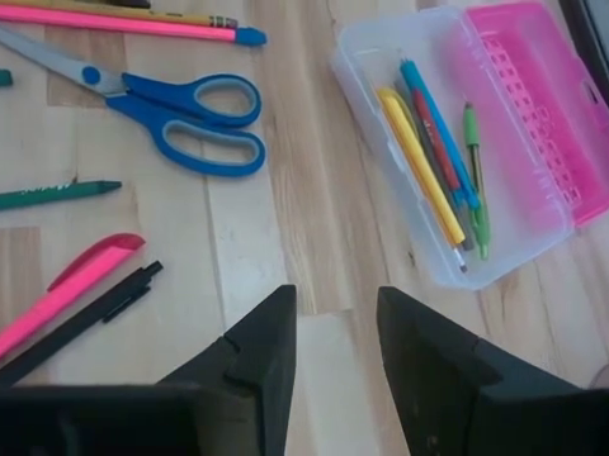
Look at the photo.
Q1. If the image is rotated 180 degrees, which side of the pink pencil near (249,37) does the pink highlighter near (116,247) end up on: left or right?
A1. Right

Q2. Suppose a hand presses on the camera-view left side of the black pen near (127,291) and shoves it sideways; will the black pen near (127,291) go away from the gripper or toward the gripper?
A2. Toward the gripper

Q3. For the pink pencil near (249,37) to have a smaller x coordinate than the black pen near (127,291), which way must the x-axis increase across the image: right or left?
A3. Left

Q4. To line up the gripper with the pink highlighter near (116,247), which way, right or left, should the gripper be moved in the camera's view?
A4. Left

